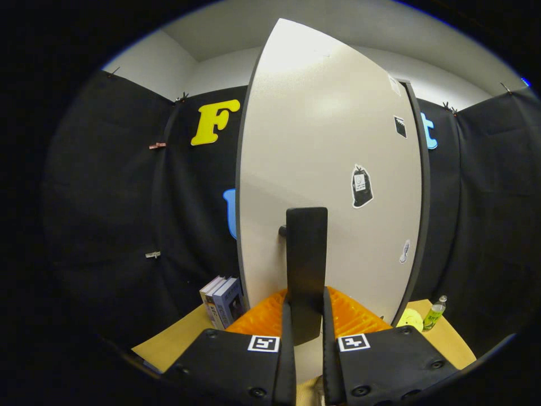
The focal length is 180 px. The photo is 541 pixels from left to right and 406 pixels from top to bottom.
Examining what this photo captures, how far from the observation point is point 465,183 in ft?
1.840

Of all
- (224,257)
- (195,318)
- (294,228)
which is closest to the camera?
(294,228)

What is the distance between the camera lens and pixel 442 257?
64.4 centimetres

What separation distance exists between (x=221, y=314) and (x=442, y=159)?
1275 millimetres

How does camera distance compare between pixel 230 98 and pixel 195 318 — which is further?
pixel 230 98

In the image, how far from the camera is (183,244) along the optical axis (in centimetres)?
89.3

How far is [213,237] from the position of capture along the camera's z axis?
864 mm

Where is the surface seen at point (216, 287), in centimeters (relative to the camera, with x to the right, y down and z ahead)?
(-19.5, 31.4, 53.8)

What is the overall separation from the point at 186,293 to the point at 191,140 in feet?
3.233

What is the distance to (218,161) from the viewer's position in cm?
87.1

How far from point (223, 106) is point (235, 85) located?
0.748 ft

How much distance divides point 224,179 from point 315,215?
79.6 cm

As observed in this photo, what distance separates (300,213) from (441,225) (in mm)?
1016

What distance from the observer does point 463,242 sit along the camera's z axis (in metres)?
0.549

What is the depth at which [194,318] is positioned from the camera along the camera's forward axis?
0.617 m

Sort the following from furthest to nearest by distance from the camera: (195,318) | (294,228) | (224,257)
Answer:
(224,257), (195,318), (294,228)

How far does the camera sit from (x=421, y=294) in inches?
26.95

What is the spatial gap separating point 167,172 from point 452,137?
5.372 ft

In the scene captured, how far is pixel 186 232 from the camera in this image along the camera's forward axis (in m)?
0.884

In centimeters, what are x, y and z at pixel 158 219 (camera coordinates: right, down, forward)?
(-65.2, 9.3, 91.9)

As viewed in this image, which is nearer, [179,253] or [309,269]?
[309,269]

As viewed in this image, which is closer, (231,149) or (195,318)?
(195,318)

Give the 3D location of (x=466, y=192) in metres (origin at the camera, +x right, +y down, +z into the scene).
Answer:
(1.014, -0.084, 0.556)
